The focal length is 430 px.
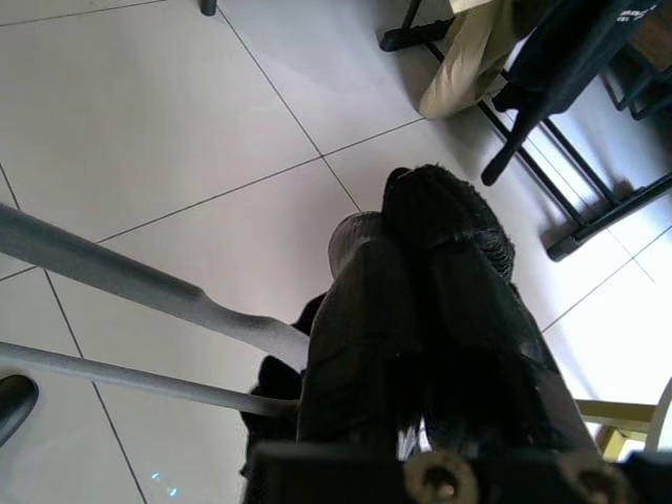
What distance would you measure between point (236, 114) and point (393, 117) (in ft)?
1.221

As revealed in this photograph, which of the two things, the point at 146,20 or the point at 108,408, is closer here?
the point at 108,408

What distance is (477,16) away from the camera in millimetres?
795

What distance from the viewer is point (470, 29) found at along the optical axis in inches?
32.25

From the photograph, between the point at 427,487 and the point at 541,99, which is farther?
the point at 541,99

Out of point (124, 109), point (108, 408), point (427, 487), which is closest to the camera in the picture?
point (427, 487)

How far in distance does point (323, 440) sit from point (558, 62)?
0.824 m

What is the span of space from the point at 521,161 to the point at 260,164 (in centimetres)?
64.3

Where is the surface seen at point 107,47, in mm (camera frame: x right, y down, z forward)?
(-504, -437, 920)

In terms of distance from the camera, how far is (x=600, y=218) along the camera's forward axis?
848 millimetres

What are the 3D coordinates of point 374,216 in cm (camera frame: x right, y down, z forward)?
(0.8, -0.6, 8.7)

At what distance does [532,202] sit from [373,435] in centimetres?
103.6

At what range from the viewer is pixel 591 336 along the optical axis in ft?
2.814

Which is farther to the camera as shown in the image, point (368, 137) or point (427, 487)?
point (368, 137)

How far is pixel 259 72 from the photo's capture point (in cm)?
98.0

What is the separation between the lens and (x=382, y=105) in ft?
3.342

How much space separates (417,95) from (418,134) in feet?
0.440

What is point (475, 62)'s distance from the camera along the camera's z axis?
2.843 ft

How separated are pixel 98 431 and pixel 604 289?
102.1 cm

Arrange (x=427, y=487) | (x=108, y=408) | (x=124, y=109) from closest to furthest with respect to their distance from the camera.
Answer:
(x=427, y=487) < (x=108, y=408) < (x=124, y=109)

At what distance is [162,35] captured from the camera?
0.966 meters

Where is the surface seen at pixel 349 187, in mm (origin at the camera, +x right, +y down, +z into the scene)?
(33, -122, 899)

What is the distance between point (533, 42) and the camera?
0.693 m
